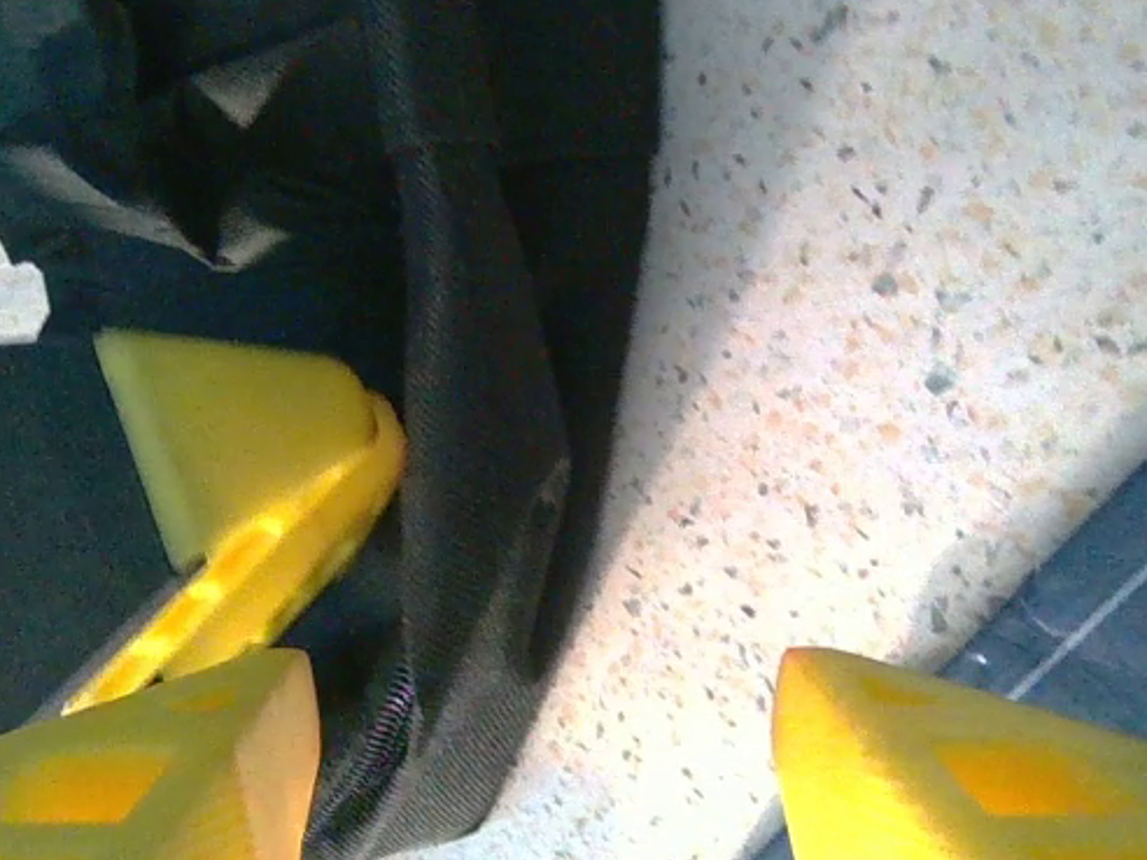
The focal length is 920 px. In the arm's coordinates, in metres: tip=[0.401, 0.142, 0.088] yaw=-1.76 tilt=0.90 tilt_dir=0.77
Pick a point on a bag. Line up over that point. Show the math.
Bag: at (411, 115)
Spot straight below the gripper: (888, 571)
Error right in the image ~ -0.036 m
Error up in the image ~ 0.070 m
Image right, in the arm's axes = (cos(yaw), sin(yaw)) = (cos(-1.76), sin(-1.76)) = (-0.188, -0.982)
Image up, in the arm's axes = (-sin(yaw), cos(yaw)) = (0.982, -0.188)
Move = error right * image right + error up * image up = -0.036 * (-0.188, -0.982) + 0.070 * (0.982, -0.188) = (0.076, 0.022) m
Target = tip + move = (0.401, 0.142) + (0.076, 0.022) = (0.477, 0.164) m
Length of the move = sqrt(0.076**2 + 0.022**2) = 0.079 m
Lined up already (within 0.02 m)? 0.079 >= 0.02, so no
